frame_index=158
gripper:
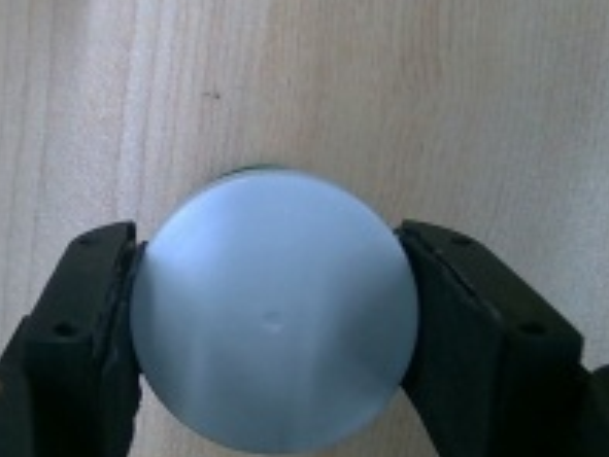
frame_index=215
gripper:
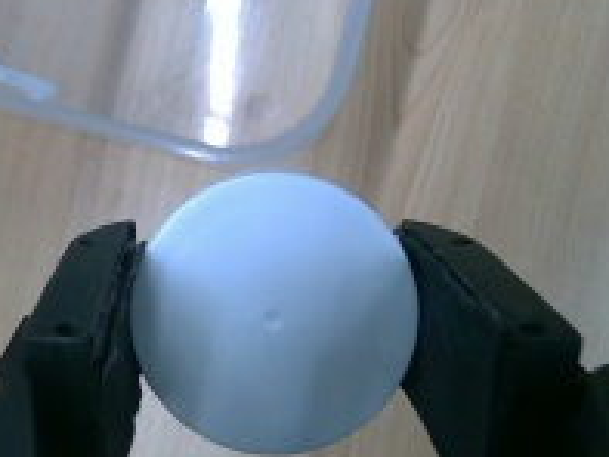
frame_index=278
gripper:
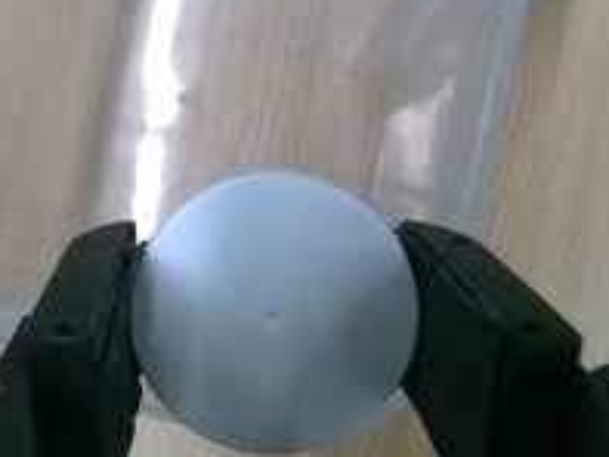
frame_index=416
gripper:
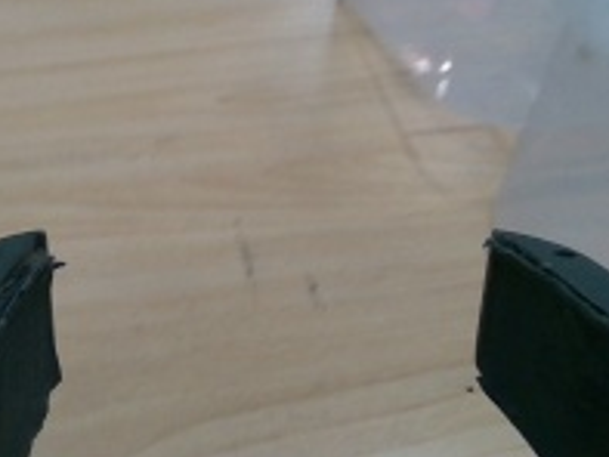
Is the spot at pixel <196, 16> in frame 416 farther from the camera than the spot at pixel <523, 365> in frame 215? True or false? True
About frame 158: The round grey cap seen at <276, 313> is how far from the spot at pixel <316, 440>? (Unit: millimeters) 17 millimeters
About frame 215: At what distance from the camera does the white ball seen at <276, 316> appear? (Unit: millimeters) 87 millimeters
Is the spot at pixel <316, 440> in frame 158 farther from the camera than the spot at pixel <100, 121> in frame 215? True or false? False
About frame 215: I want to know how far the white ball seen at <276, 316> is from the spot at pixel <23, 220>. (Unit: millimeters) 235 millimeters
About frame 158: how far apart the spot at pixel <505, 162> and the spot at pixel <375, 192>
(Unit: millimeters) 28 millimeters
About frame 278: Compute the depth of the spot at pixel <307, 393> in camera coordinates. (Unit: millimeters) 87 millimeters
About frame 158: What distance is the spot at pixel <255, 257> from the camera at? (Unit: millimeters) 86 millimeters
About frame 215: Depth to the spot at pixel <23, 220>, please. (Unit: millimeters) 287 millimeters
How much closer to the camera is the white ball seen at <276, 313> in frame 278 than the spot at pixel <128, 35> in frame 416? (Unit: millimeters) 261 millimeters
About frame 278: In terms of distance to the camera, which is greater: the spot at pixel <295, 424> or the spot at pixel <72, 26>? The spot at pixel <72, 26>
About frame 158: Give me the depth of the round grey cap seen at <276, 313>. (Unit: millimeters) 86 millimeters
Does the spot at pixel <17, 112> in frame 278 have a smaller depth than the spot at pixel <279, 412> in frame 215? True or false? False
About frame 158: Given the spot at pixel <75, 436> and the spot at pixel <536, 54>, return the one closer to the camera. The spot at pixel <75, 436>
